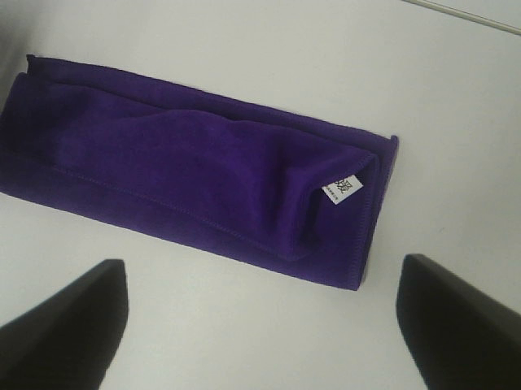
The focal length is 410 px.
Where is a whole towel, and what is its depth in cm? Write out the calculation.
Pixel: (187, 162)
Opposite edges: (172, 241), (208, 93)
Apparent size = √((208 − 172)² + (241 − 93)²) = 152 px
Physical size ≈ 12.2 cm
Depth = focal length × physical size ÷ apparent size = 410 × 12.2 ÷ 152 = 32.9 cm
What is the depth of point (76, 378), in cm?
9.0
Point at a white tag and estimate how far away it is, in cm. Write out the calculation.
Pixel: (347, 188)
Opposite edges: (328, 197), (355, 177)
Apparent size = √((355 − 328)² + (197 − 177)²) = 34 px
Physical size ≈ 2.4 cm
Depth = focal length × physical size ÷ apparent size = 410 × 2.4 ÷ 34 = 28.9 cm
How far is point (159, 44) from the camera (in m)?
0.34
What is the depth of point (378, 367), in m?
0.29
